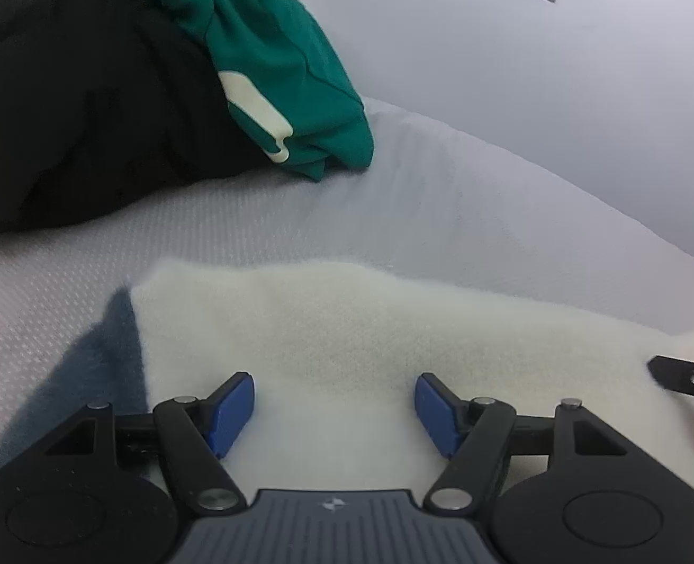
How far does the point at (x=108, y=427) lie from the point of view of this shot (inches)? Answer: About 3.0 inches.
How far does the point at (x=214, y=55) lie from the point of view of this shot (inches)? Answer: About 10.4 inches.
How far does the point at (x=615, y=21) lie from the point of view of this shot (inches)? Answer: About 38.9 inches.
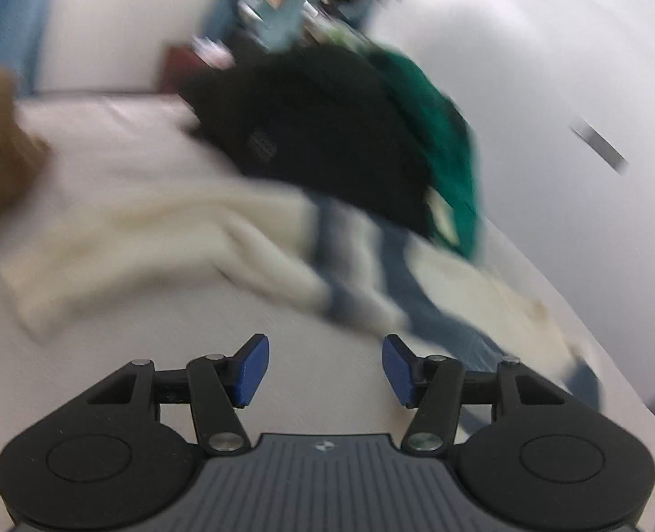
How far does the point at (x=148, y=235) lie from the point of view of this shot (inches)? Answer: About 11.0 inches.
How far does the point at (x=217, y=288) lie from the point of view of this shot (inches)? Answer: About 12.8 inches.
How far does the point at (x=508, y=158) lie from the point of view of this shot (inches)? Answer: About 61.6 inches.
